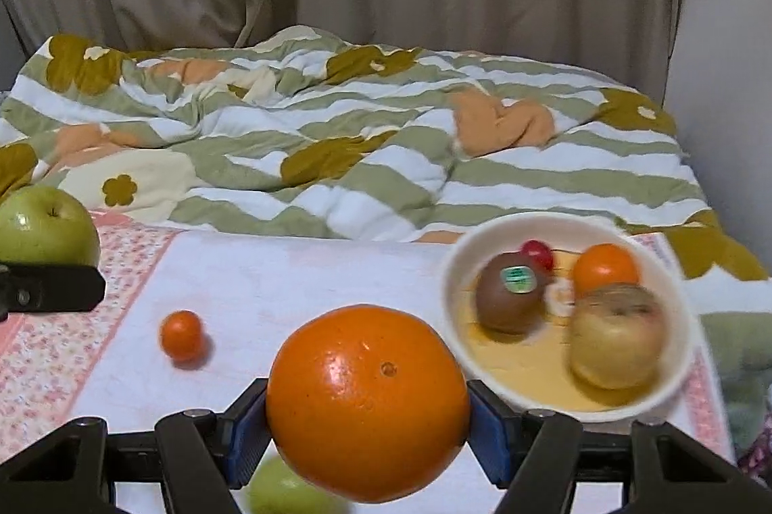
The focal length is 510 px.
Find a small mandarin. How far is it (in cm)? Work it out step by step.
Position in the image: (181, 336)
Edges: (178, 311), (185, 362)
Size in pixels = √((185 - 178)² + (362 - 311)²) = 51 px
Physical size ≈ 3.7 cm
Depth = focal length × physical size / size in pixels = 510 × 3.7 / 51 = 37.0 cm
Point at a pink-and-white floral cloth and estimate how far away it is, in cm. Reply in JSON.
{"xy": [291, 287], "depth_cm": 41.2}
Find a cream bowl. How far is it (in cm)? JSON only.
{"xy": [660, 395], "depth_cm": 27.9}
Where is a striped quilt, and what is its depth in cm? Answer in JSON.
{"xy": [332, 159], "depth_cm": 84.2}
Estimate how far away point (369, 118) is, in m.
0.966
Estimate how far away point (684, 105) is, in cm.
107.4
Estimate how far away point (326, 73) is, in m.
1.147
